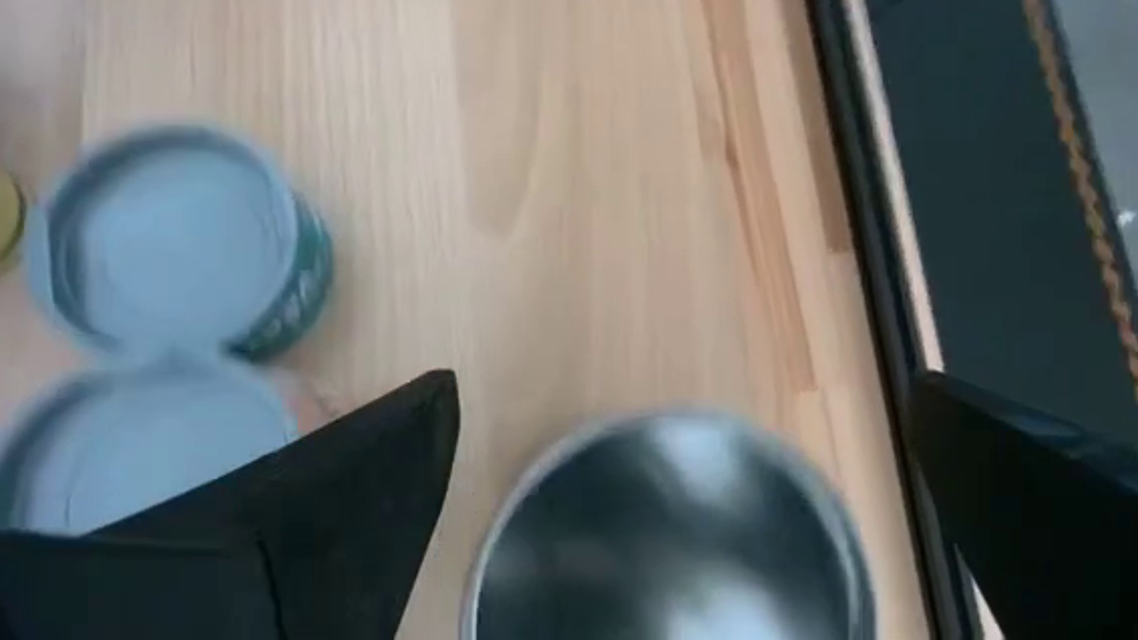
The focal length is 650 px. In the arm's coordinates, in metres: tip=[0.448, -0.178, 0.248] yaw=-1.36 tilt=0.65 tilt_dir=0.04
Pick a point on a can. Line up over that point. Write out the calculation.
Can: pixel (177, 244)
Spot straight below the gripper: (625, 427)
Error right in the picture ≈ -0.125 m
Error up in the picture ≈ 0.045 m
Picture right, in the arm's axes = (cos(yaw), sin(yaw)) = (cos(-1.36), sin(-1.36)) = (0.209, -0.978)
Picture up, in the arm's axes = (-sin(yaw), cos(yaw)) = (0.978, 0.209)
Move = error right × picture right + error up × picture up = -0.125 × (0.209, -0.978) + 0.045 × (0.978, 0.209) = (0.018, 0.132) m
New position = tip + move = (0.448, -0.178) + (0.018, 0.132) = (0.466, -0.046) m
Distance to move = √(0.018² + 0.132²) = 0.133 m
Already lined up (within 0.02 m)? 0.133 ≥ 0.02, so no
